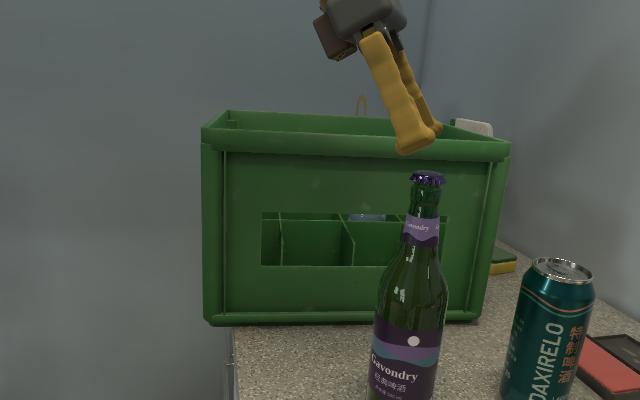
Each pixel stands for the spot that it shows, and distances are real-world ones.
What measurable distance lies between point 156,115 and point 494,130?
89.8 centimetres

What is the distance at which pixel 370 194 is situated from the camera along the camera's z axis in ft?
1.812

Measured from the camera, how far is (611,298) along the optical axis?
716 mm

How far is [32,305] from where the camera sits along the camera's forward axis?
4.163ft

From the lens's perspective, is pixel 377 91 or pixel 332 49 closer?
pixel 332 49

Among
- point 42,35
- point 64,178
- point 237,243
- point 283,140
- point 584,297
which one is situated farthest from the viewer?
point 64,178

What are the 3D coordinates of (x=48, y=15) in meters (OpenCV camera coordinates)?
(-0.686, -0.466, 1.077)

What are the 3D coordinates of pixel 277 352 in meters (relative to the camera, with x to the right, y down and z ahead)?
(-0.054, 0.192, 0.537)

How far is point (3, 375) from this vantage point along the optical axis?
1.307 m

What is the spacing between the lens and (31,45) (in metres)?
1.086

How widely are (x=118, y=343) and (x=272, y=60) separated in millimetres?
1011

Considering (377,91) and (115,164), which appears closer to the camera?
(115,164)

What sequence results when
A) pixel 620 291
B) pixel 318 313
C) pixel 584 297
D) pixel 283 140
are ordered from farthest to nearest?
pixel 620 291 > pixel 318 313 > pixel 283 140 > pixel 584 297

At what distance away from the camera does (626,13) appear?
2.254ft

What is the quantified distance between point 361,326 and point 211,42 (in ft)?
3.012

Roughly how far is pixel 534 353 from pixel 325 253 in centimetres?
32.7

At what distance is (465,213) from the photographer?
0.577 m

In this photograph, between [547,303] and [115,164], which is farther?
[115,164]

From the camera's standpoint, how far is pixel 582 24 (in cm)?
76.9

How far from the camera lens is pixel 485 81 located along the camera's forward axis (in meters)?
1.042

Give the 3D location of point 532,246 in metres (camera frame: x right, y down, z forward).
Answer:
(0.445, 0.097, 0.892)

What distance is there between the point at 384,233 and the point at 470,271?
5.53 inches

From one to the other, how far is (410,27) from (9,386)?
1.660 metres
